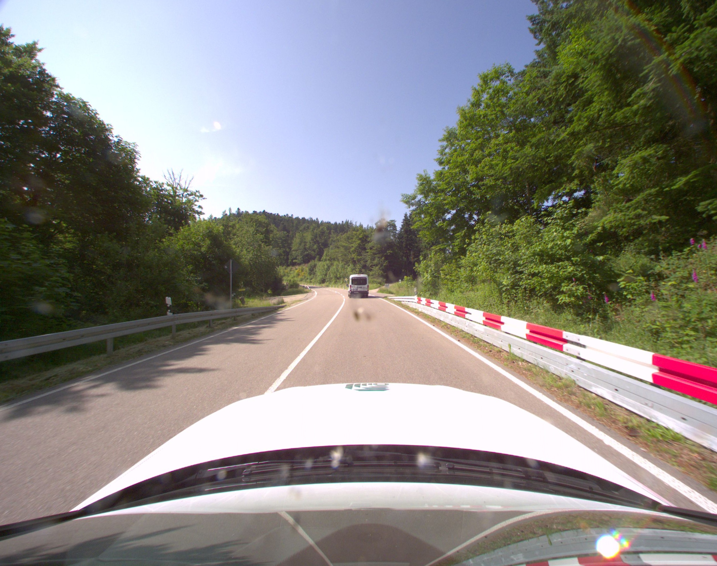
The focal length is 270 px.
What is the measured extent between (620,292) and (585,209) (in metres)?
2.71

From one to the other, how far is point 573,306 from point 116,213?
2152cm

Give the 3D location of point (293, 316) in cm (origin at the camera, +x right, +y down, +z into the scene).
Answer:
(-351, 171, 1345)

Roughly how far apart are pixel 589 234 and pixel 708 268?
218 centimetres

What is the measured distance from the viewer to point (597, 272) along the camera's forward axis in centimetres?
682

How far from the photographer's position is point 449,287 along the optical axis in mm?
14852

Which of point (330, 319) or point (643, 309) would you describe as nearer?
point (643, 309)

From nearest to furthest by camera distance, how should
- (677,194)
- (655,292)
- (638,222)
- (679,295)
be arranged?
(679,295)
(655,292)
(638,222)
(677,194)

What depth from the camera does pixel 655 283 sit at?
605 cm

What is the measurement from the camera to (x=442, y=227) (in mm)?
19992

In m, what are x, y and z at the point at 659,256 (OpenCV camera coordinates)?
(7.21, -0.60, 6.54)

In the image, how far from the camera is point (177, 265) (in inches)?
509

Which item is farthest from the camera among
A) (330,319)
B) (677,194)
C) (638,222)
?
(330,319)

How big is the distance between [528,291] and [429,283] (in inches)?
388

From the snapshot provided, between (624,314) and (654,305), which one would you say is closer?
(654,305)

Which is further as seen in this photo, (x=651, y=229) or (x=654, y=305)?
(x=651, y=229)

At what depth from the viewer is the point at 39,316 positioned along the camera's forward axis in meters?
6.32

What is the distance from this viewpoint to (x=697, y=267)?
5.52 metres

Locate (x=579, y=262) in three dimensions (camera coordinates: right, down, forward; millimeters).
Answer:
(5858, -504, 7265)

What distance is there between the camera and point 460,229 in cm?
1868

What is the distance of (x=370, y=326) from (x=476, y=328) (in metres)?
3.49

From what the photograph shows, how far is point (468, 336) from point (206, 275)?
23.0 m

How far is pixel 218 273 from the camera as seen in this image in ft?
83.2
